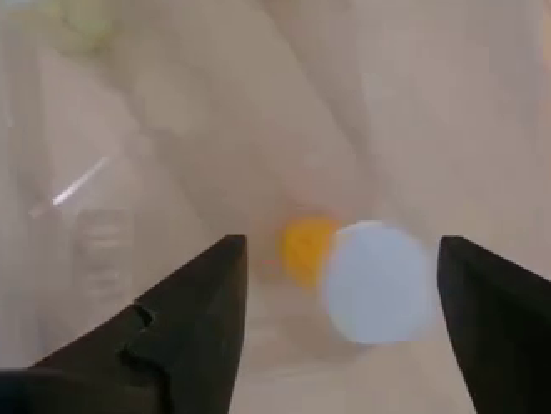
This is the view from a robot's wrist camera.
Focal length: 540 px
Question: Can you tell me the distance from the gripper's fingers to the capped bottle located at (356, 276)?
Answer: approx 0.6 centimeters

